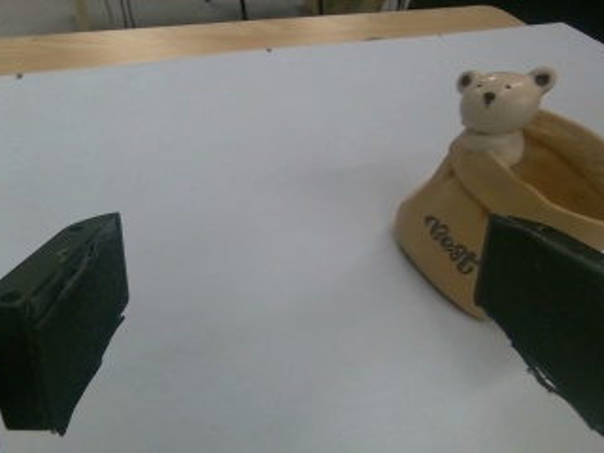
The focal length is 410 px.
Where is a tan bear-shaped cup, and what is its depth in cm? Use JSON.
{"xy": [529, 167], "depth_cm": 20.8}
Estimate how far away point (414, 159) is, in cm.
28.5
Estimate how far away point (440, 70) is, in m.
0.38
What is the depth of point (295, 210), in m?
0.24
